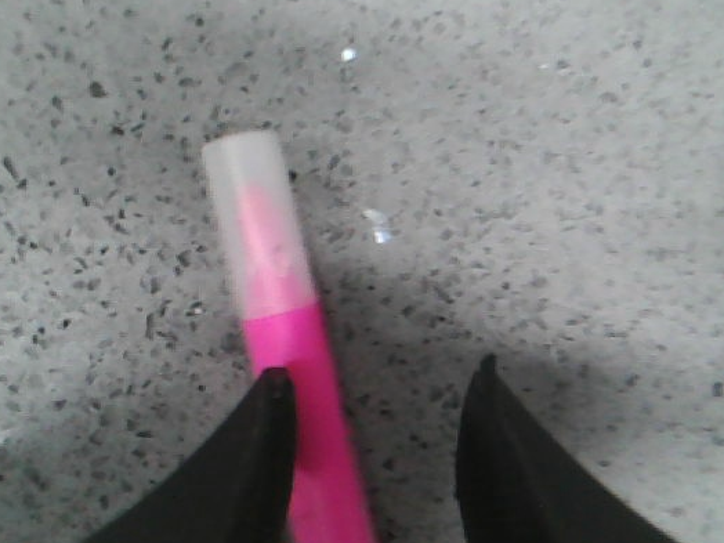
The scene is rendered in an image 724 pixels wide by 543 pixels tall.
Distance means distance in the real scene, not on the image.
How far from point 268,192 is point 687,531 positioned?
12.7cm

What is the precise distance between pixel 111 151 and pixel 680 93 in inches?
5.40

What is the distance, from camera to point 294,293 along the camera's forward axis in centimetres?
13.2

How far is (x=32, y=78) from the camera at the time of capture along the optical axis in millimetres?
131

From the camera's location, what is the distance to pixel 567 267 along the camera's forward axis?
160 millimetres

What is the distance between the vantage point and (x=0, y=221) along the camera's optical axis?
5.07 inches

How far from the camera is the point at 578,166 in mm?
162

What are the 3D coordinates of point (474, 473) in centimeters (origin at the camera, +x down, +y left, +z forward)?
(3.5, -2.0, 12.1)

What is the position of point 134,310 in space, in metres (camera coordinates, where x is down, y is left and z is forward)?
(0.007, 0.044, 0.135)

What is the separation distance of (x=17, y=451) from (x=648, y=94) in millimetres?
160

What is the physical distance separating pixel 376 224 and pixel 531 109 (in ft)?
0.157

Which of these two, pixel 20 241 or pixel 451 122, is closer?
pixel 20 241

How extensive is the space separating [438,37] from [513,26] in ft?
0.065

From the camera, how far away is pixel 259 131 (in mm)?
140

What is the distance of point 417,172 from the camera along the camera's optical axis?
0.495ft

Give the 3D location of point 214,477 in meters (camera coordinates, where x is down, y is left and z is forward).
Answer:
(0.024, 0.017, 0.083)

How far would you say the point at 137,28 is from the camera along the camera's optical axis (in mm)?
136

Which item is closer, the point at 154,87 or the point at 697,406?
the point at 154,87

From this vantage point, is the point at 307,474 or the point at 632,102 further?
the point at 632,102

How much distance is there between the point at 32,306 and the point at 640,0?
0.156m

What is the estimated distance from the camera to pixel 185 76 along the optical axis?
13.8 centimetres
